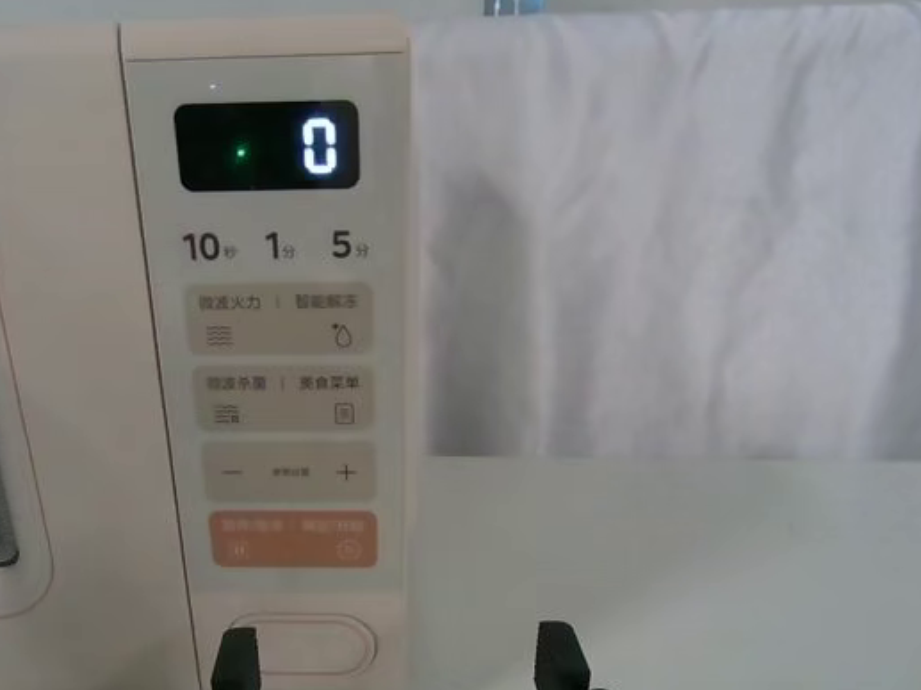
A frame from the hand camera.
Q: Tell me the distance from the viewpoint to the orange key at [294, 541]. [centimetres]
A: Estimated at 24.6cm.
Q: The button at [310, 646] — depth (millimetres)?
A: Approximately 262mm.
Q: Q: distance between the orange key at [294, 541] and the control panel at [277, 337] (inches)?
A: I get 2.9in.
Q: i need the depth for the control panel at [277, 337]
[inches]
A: That's 8.6in.
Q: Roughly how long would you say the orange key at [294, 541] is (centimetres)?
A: Roughly 5.8cm at its longest.
